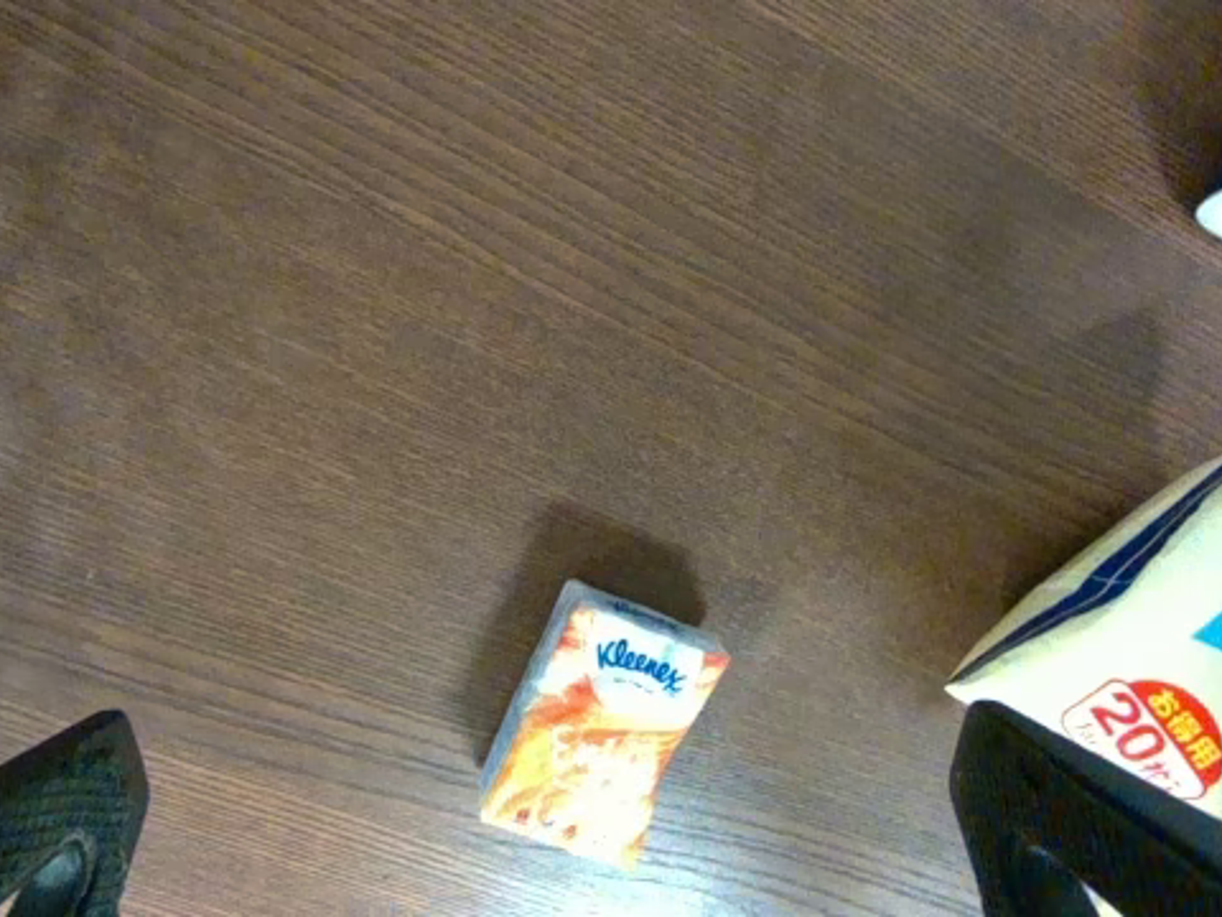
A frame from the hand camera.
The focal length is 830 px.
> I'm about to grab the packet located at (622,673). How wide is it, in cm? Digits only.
5
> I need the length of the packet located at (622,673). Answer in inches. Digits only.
3
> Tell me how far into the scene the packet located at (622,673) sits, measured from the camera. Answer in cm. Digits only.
24
